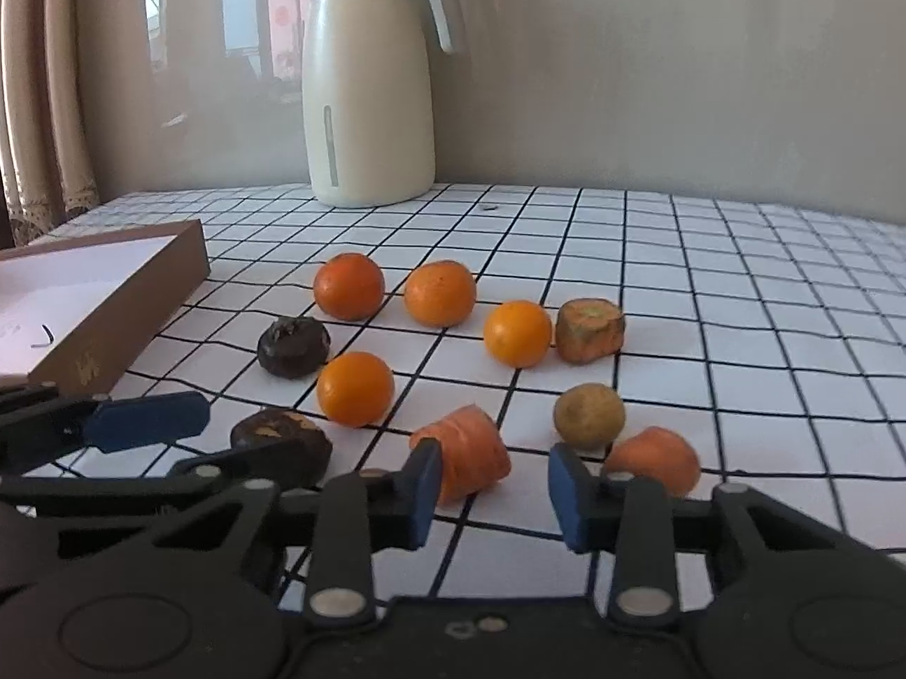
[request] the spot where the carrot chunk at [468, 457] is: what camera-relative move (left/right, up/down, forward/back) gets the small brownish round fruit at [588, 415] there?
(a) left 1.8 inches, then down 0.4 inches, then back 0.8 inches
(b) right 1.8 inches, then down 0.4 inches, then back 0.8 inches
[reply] a
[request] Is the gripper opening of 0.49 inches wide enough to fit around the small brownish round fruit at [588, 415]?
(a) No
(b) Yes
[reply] a
